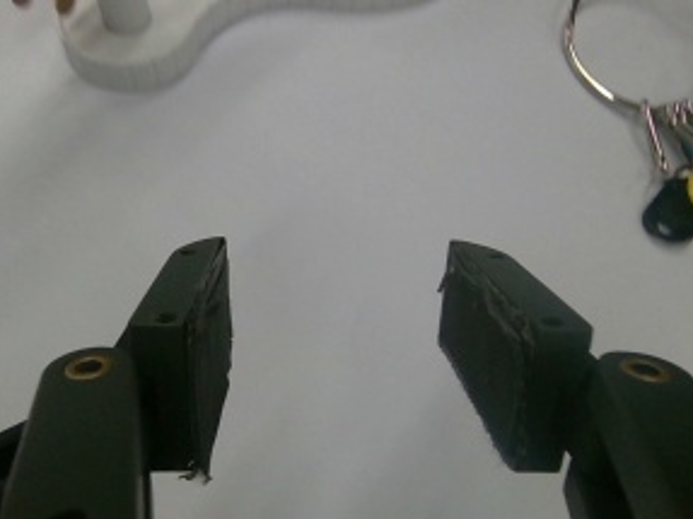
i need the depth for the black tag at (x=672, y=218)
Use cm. 21.4 centimetres from the camera.
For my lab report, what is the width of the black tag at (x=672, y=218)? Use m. Somewhere near 0.021 metres.
